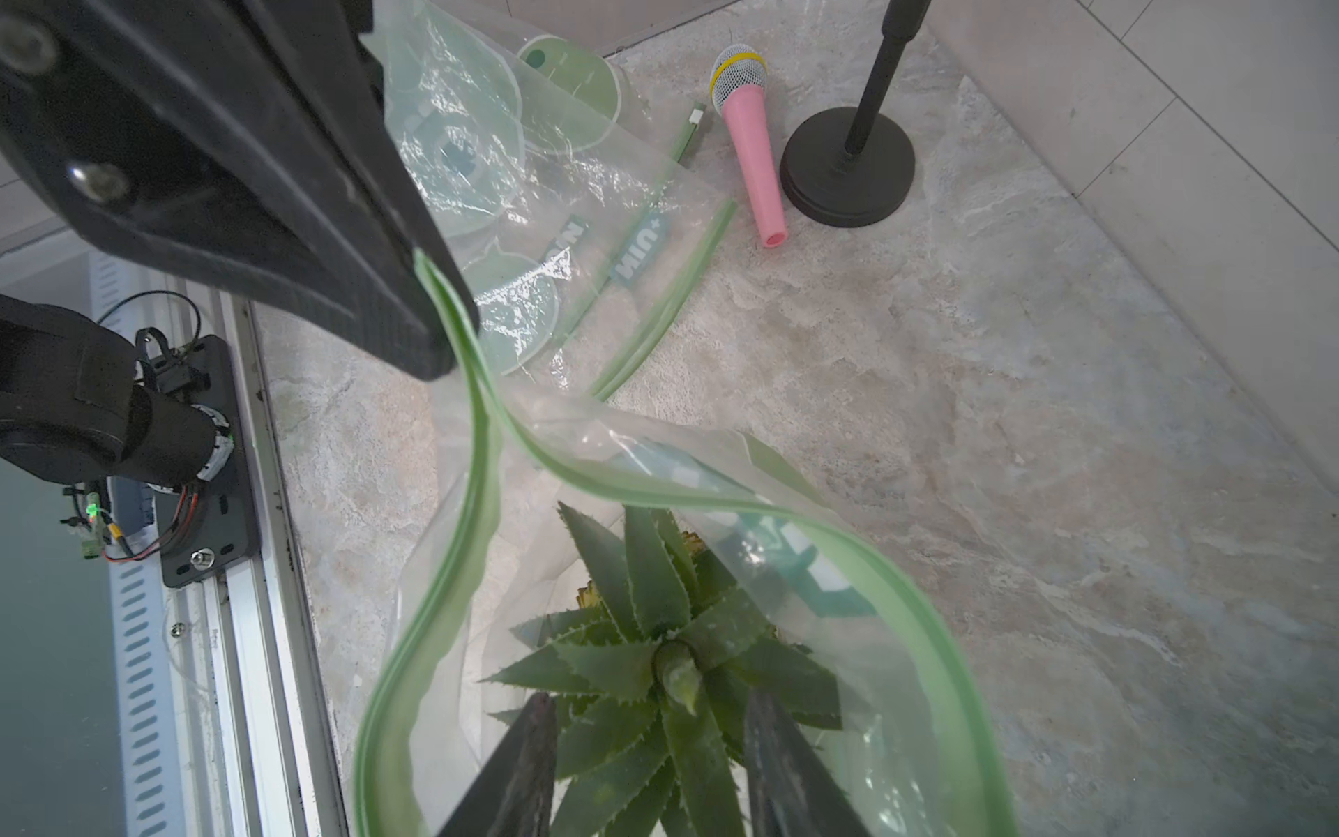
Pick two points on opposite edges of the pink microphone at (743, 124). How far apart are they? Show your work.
Physical size ≈ 16.7 cm
Endpoints: (733, 44), (758, 230)
Apparent size = √((758 − 733)² + (230 − 44)²) = 188 px
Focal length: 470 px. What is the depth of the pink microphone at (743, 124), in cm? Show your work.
Distance = focal length × physical size / apparent size = 470 × 16.7 / 188 = 41.8 cm
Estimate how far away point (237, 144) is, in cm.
6.5
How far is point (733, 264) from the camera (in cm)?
42.4
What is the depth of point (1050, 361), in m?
0.37
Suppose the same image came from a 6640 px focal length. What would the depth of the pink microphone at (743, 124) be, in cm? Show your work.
Distance = focal length × physical size / apparent size = 6640 × 16.7 / 188 = 589.8 cm
